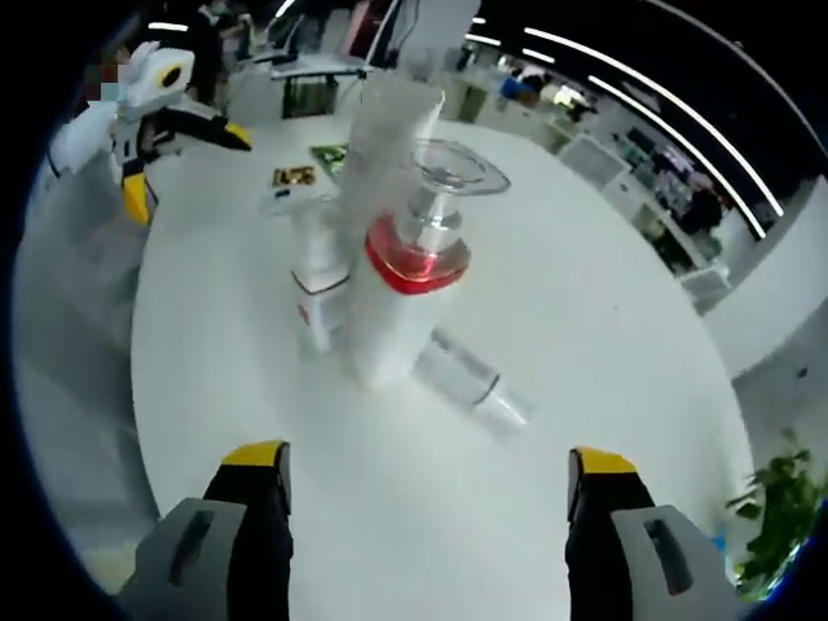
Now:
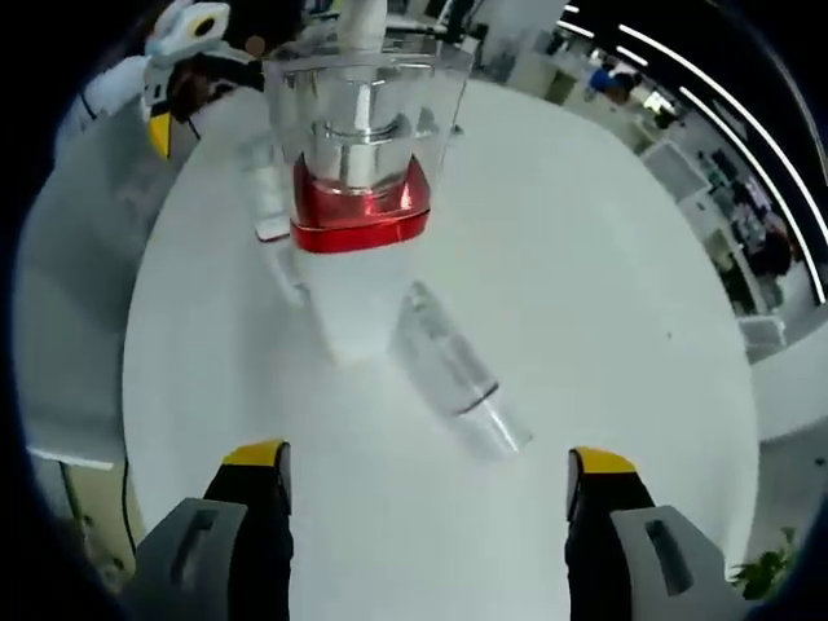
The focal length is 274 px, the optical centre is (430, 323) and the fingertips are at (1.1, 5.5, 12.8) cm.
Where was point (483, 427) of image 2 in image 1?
[494, 409]
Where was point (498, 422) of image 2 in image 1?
[505, 405]
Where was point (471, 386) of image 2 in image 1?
[479, 383]
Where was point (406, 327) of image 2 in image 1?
[426, 348]
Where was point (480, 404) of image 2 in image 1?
[488, 395]
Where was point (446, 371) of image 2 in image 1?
[461, 374]
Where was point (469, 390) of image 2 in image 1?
[478, 386]
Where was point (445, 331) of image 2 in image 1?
[449, 344]
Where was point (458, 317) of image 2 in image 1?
[449, 333]
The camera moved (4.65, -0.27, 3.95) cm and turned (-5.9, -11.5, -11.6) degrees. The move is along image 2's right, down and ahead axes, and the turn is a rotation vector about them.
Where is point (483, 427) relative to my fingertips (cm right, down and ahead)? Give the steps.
Match in image 1: (494, 409)
Lens distortion: small
With the camera's turn undone = (494, 409) rotated by (5.9, 11.5, 11.6) degrees = (535, 400)
Disparity in x = 535 − 483 = 52 px
Pixels from centre = 535 − 430 = 105 px
Depth = (focal length × move right − pixels from centre × move ahead) ÷ disparity = (274 × 4.65 − 105 × 3.95) ÷ 52 = (1274.1 − 414.75) ÷ 52 = 859.35 ÷ 52 = 16.5 cm
Right of the camera ≈ 3.3 cm
Down from the camera ≈ 6.7 cm
From the fingertips = (right, down, depth) − fingertips = (3.3, 6.7, 16.5) − (1.1, 5.5, 12.8) = (2.2, 1.2, 3.7) cm
Between the fingers? no
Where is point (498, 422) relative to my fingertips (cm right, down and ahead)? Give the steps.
Match in image 1: (505, 405)
Lens distortion: small
With the camera's turn undone = (505, 405) rotated by (5.9, 11.5, 11.6) degrees = (548, 399)
Disparity in x = 548 − 498 = 50 px
Pixels from centre = 548 − 430 = 118 px
Depth = (focal length × move right − pixels from centre × move ahead) ÷ disparity = (274 × 4.65 − 118 × 3.95) ÷ 50 = (1274.1 − 466.1) ÷ 50 = 808 ÷ 50 = 16.2 cm
Right of the camera ≈ 4.3 cm
Down from the camera ≈ 6.2 cm
From the fingertips = (right, down, depth) − fingertips = (4.3, 6.2, 16.2) − (1.1, 5.5, 12.8) = (3.2, 0.7, 3.4) cm
Between the fingers? no
